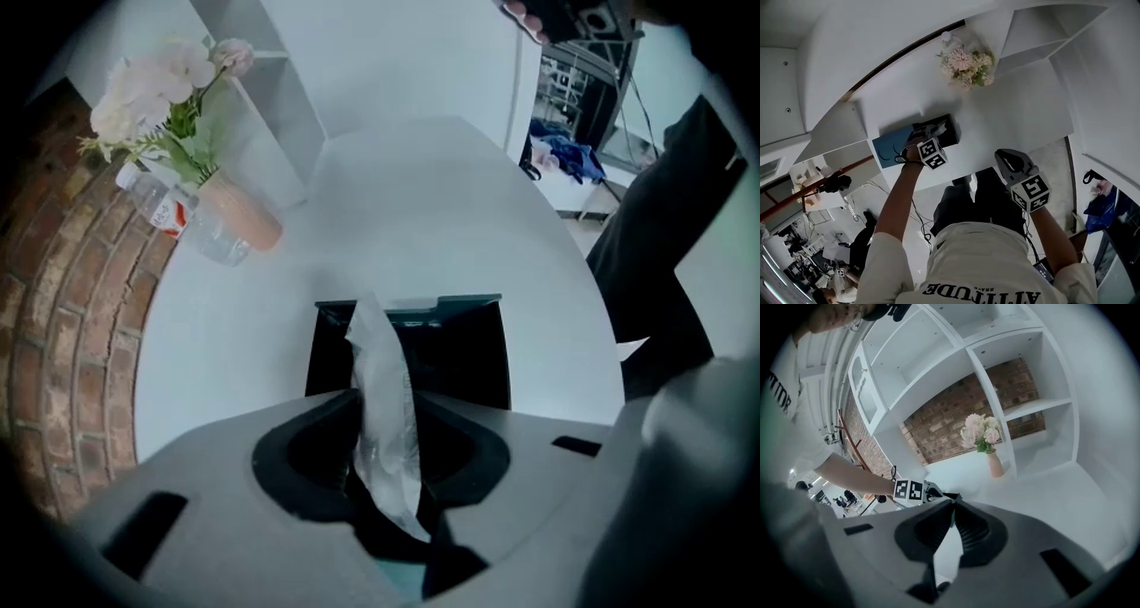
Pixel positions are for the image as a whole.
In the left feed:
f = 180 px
distance camera to the surface at (x=242, y=264) ... 0.23 m
the surface at (x=224, y=231) z distance from camera ... 0.20 m
proximity winner the surface at (x=536, y=321) vs the surface at (x=419, y=156) ... The surface at (x=536, y=321)
distance camera to the surface at (x=438, y=147) ... 0.28 m
the surface at (x=258, y=369) depth estimate ... 0.17 m
range to the surface at (x=445, y=145) ... 0.28 m
